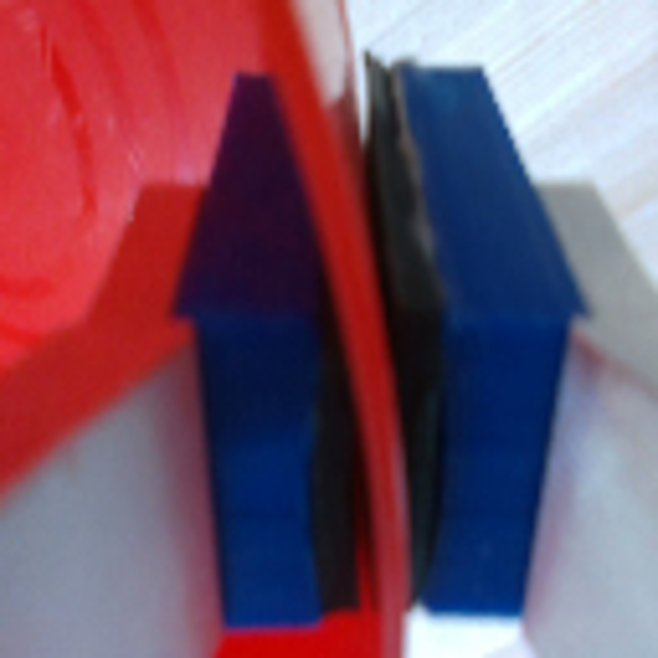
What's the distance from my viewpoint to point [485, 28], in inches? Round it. Maybe 7 in.
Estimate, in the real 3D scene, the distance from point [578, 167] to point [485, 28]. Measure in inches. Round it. Approximately 2 in.
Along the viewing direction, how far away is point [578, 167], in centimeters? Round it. 21 cm or so.
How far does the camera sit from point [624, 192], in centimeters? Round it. 21 cm.
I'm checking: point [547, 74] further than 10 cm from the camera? Yes
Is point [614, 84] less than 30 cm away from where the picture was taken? Yes
